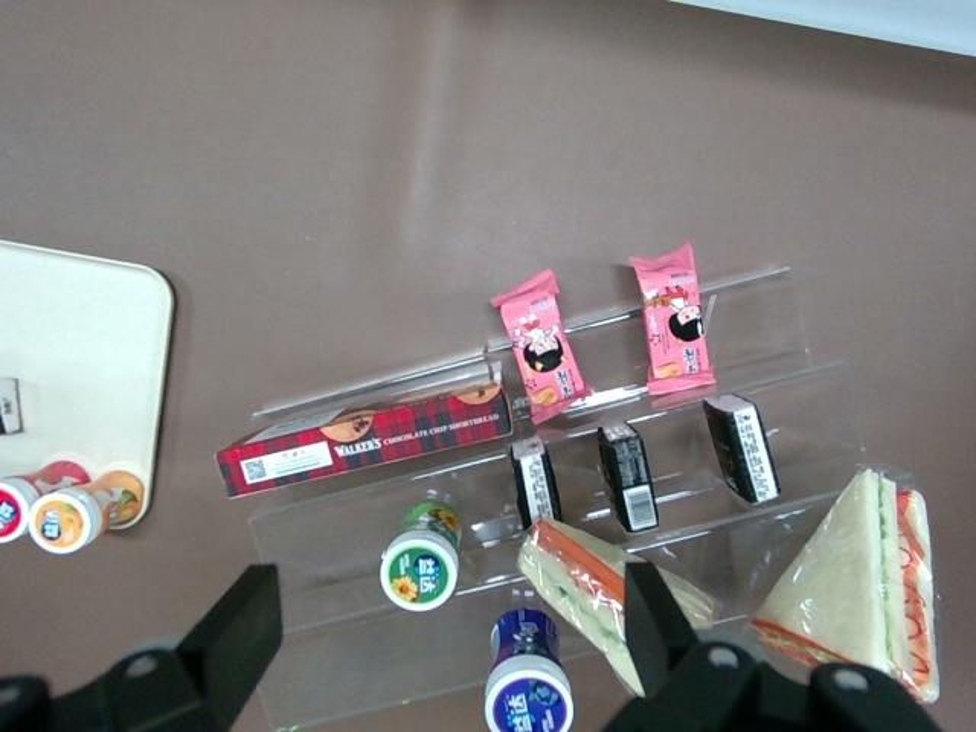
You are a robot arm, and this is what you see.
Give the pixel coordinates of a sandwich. (597, 587)
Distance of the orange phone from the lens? Orange phone not found
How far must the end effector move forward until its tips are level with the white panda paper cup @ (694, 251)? No white panda paper cup in this image
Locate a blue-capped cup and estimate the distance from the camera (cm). (529, 693), 35.9 centimeters
